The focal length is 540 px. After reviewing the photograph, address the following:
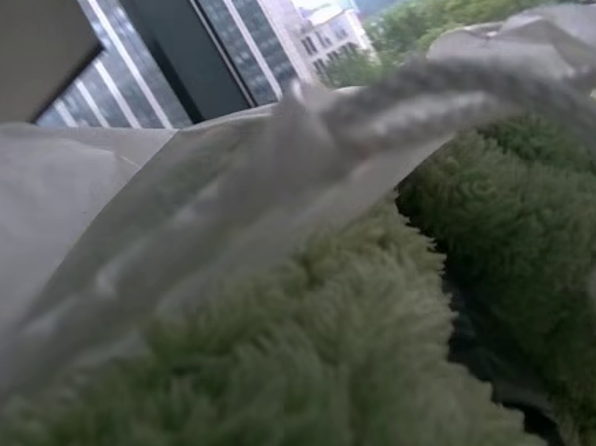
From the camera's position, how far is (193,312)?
0.073 metres

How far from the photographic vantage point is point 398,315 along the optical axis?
7.3 cm

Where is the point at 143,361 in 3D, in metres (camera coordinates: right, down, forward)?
(-0.020, 0.018, 0.070)

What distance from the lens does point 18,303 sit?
0.532 ft

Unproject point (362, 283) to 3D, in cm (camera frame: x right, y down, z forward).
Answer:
(0.9, 0.8, 7.5)

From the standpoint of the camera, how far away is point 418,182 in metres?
0.104

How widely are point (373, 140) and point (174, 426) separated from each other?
50 millimetres

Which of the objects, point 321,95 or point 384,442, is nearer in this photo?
point 384,442

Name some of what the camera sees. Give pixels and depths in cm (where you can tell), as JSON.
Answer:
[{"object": "towel", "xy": [296, 402], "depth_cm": 6.5}, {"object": "white cord", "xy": [450, 100]}]

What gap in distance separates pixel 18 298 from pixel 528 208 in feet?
0.476

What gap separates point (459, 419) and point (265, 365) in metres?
0.024

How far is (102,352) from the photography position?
7.2 centimetres

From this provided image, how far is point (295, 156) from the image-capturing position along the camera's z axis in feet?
0.272

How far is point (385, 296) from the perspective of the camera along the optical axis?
7.4 centimetres

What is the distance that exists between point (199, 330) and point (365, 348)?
0.84 inches

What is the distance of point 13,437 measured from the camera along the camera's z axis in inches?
2.63
